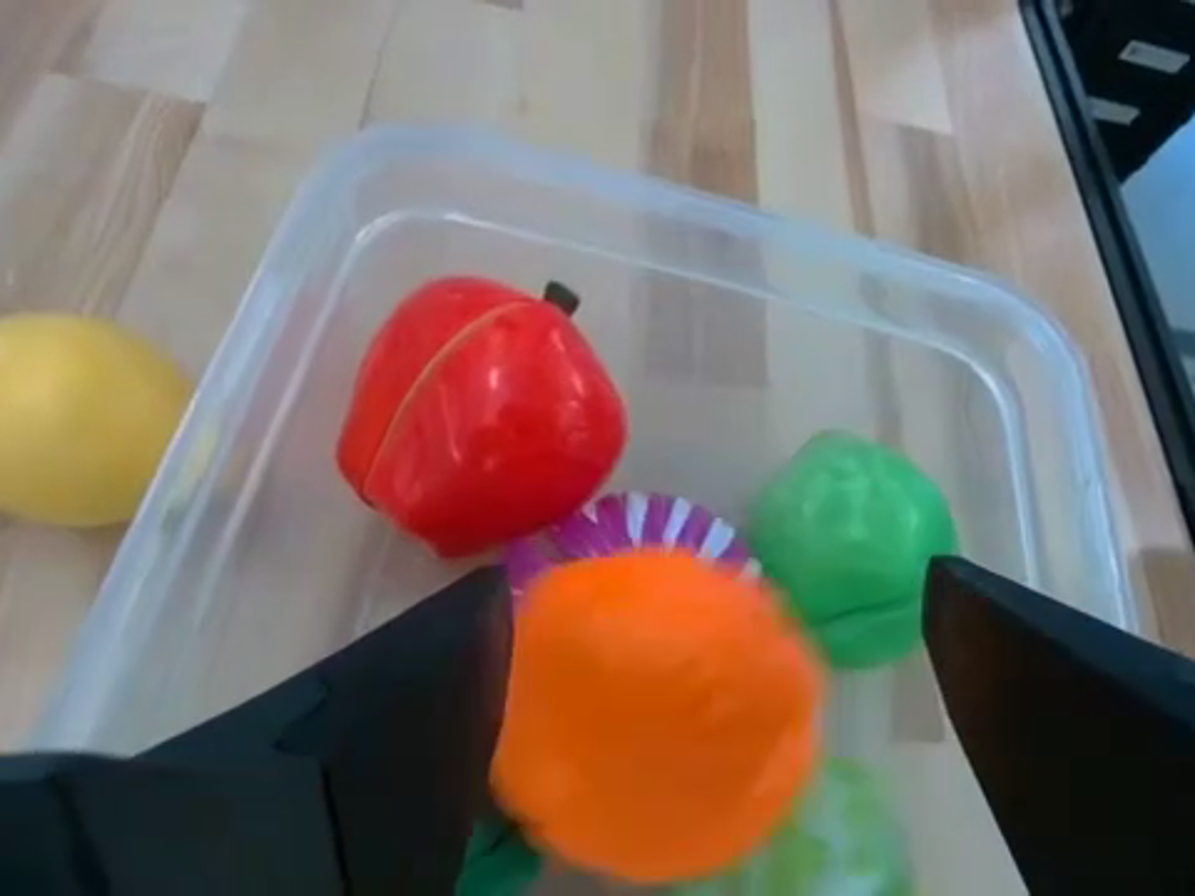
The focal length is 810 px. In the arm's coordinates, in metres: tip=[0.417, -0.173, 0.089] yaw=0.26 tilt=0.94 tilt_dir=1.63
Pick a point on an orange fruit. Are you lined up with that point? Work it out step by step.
Orange fruit: at (653, 713)
Where the gripper would land, going straight down: (682, 633)
Error right in the picture ≈ -0.003 m
Error up in the picture ≈ -0.011 m
Picture right, in the arm's axes = (cos(yaw), sin(yaw)) = (cos(0.26), sin(0.26)) = (0.966, 0.257)
Picture up, in the arm's axes = (-sin(yaw), cos(yaw)) = (-0.257, 0.966)
Move = error right * picture right + error up * picture up = -0.003 * (0.966, 0.257) + (-0.011) * (-0.257, 0.966) = (0.000, -0.011) m
Target = tip + move = (0.417, -0.173) + (0.000, -0.011) = (0.417, -0.184) m
Distance to move = sqrt(0.000^2 + (-0.011)^2) = 0.011 m
Lined up (within 0.02 m)? 0.011 < 0.02, so yes
